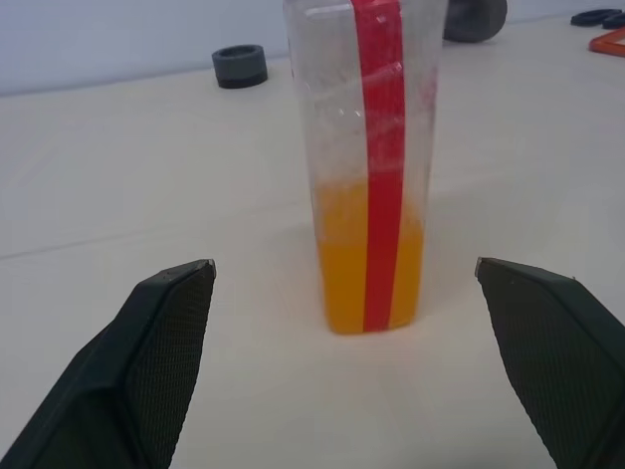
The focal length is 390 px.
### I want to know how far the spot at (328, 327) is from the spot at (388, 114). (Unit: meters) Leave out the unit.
0.097

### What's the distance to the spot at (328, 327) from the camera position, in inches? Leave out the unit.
7.0

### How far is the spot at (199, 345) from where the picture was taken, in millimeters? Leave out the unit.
90

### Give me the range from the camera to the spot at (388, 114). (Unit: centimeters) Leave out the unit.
12.8

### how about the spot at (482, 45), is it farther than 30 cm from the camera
Yes

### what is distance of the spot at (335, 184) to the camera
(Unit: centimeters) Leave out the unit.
14.2

